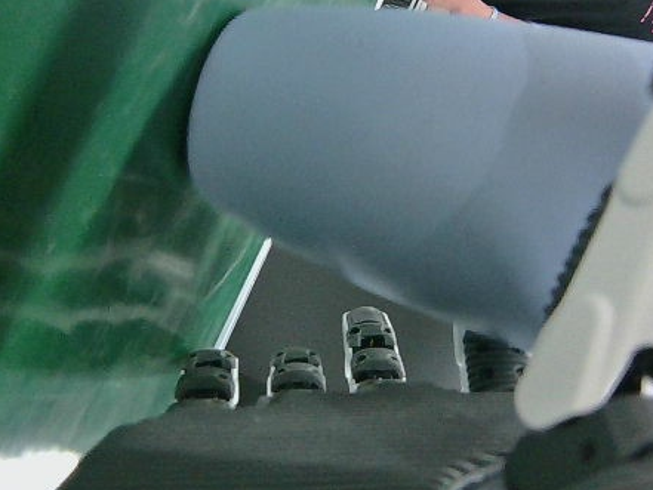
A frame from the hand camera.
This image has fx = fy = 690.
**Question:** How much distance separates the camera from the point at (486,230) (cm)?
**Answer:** 12.4 cm

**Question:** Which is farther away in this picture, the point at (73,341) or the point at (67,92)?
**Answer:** the point at (73,341)

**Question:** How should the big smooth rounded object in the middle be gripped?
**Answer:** Grip it gently and evenly around its sides so that it doesn't slip or get squashed.

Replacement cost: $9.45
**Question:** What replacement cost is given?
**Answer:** The replacement cost given is $9.45.

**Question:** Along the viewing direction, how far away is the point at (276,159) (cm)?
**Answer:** 14.8 cm

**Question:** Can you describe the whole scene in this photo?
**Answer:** A large, smooth, pale blue-grey rounded object that looks like a cup fills much of the view, next to a shiny green surface. Dark, ridged robotic fingers line the bottom edge, with a light-coloured mechanical part at the right. Part of a person's arm and dark clothing shows at the top right.

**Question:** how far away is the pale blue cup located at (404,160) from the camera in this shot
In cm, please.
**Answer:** 13.1 cm

